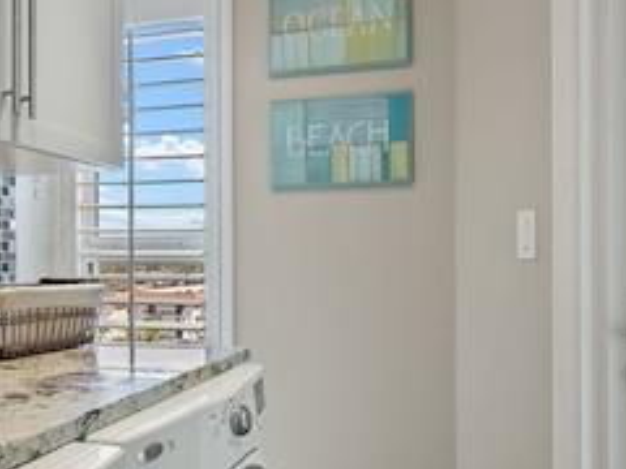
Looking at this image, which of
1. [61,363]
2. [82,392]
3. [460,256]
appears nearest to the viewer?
[82,392]

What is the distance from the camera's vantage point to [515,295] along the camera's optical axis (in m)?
1.93

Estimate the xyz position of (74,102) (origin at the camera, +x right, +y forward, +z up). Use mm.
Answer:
(-534, 1652, 289)

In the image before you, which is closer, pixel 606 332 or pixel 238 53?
pixel 606 332

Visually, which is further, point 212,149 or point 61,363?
point 212,149

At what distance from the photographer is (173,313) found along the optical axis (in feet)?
8.24

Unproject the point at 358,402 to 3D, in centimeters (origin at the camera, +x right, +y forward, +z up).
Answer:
(13, 233, -52)

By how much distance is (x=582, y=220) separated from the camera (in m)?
1.66

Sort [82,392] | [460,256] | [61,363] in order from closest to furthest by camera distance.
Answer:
1. [82,392]
2. [61,363]
3. [460,256]

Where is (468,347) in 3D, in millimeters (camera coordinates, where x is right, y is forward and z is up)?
(429, 2168, -326)

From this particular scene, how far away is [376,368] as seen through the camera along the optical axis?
2.32 metres

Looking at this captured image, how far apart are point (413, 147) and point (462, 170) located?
179mm

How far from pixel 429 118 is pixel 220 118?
67 centimetres

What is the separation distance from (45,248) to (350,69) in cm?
119

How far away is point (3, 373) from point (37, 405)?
0.33 meters

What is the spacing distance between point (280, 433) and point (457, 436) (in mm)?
555

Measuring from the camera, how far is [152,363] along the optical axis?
1482 mm

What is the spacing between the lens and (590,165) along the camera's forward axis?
5.46 feet

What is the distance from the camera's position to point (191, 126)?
2510 millimetres

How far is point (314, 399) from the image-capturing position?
236 centimetres

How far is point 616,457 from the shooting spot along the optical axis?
1.64 metres

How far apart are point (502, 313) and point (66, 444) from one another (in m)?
1.33

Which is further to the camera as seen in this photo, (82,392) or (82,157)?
(82,157)
